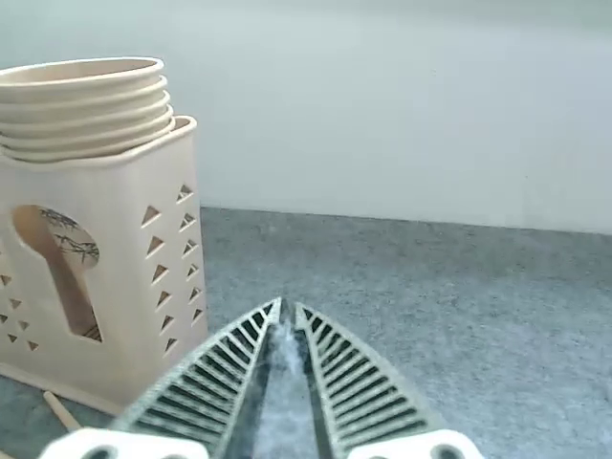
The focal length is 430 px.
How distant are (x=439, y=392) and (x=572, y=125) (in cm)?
30.8

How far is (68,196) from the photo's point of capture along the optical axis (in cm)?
17.5

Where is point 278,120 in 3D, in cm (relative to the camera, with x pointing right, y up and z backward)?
(-3.9, 11.2, -44.3)

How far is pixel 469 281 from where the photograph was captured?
38.0cm

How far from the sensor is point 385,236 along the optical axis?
0.446 m

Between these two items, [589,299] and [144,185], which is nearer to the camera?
[144,185]

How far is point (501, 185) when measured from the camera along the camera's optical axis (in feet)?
1.502

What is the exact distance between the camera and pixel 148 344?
221 mm

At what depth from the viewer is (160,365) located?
0.233 meters

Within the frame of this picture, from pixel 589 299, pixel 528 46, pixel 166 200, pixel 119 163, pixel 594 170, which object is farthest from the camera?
pixel 594 170

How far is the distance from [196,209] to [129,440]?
6.76 inches

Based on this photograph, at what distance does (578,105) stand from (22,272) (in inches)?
18.35

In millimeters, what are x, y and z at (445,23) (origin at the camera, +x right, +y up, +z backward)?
(116, 187, -391)

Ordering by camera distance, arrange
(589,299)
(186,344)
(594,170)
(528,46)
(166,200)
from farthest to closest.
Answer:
(594,170), (528,46), (589,299), (186,344), (166,200)

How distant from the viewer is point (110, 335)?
21.4 centimetres

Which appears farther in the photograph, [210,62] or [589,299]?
[210,62]

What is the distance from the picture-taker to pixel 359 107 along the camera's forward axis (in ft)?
1.414

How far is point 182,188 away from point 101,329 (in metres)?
0.080

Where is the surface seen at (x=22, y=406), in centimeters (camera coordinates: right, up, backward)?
(-17.1, -10.3, -25.0)

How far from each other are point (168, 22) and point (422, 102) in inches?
9.96

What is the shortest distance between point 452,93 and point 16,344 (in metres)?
0.402

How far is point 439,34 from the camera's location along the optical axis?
0.396 metres

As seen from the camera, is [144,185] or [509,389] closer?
[144,185]
